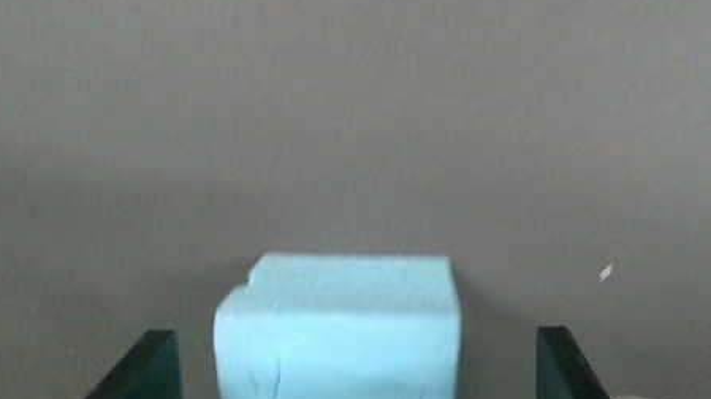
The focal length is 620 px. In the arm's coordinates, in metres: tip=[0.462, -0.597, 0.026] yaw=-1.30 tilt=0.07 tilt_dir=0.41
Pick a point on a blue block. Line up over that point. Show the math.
Blue block: pixel (336, 347)
Going straight down, the gripper lands at: (360, 368)
Gap right in the picture ≈ -0.005 m
Gap up in the picture ≈ 0.009 m
Picture right, in the arm's axes = (cos(yaw), sin(yaw)) = (cos(-1.30), sin(-1.30)) = (0.267, -0.964)
Picture up, in the arm's axes = (-sin(yaw), cos(yaw)) = (0.964, 0.267)
Move = gap right · picture right + gap up · picture up = -0.005 · (0.267, -0.964) + 0.009 · (0.964, 0.267) = (0.007, 0.007) m
Goal = tip + move = (0.462, -0.597) + (0.007, 0.007) = (0.469, -0.590) m
Distance to move = √(0.007² + 0.007²) = 0.010 m
Already lined up (within 0.02 m)? 0.010 < 0.02, so yes
